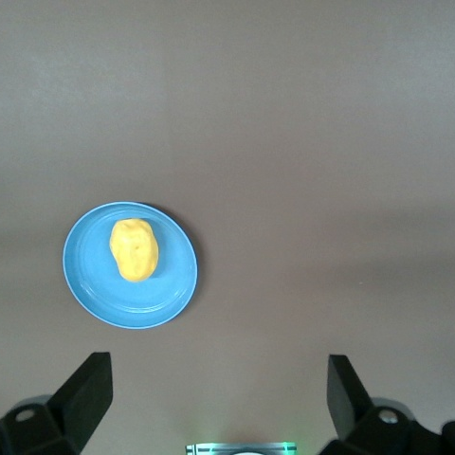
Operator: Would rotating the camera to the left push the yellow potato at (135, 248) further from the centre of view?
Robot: no
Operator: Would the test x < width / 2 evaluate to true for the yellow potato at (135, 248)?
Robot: yes
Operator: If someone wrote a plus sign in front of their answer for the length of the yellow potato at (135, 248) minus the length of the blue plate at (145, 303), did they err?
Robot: yes
